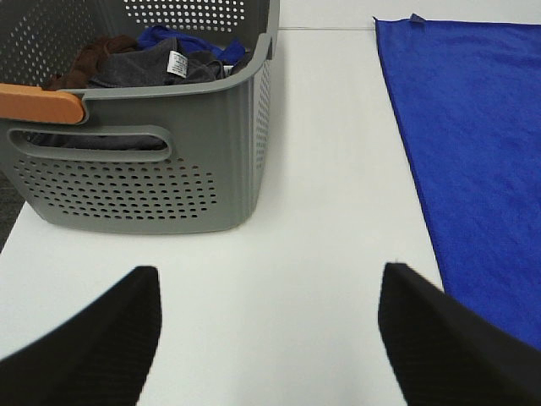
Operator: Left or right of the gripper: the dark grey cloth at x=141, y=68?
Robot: Left.
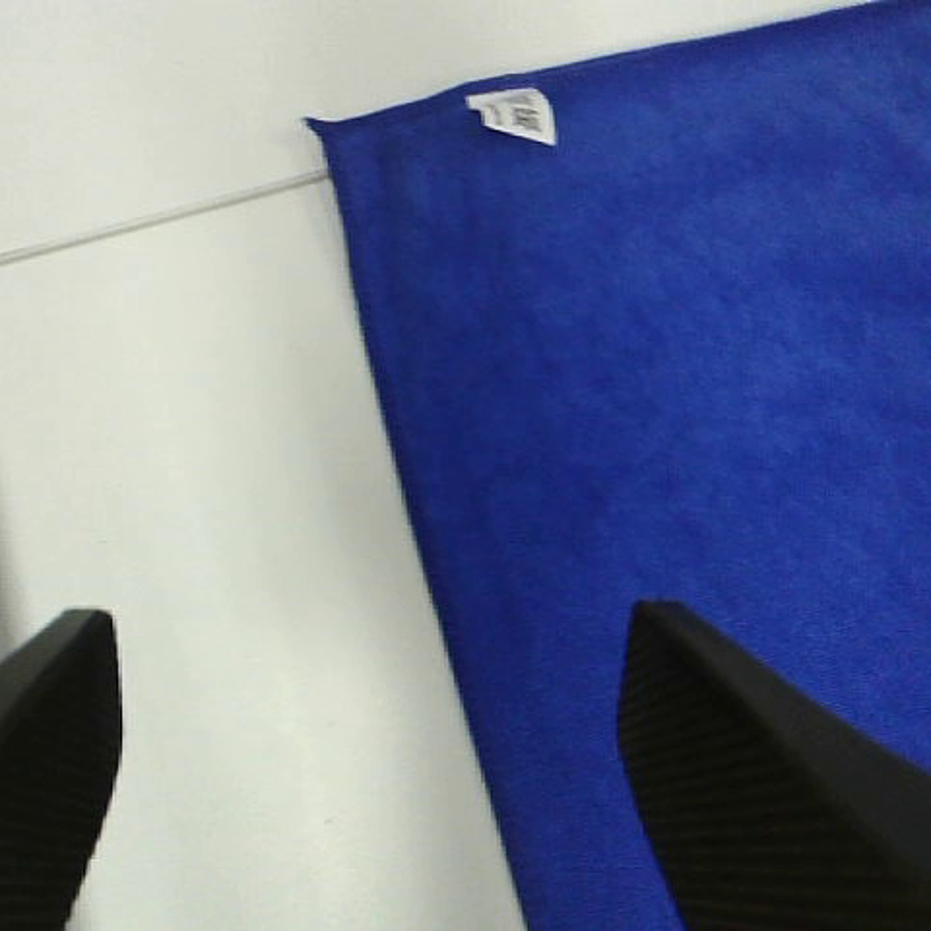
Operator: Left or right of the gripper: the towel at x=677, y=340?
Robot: Right.
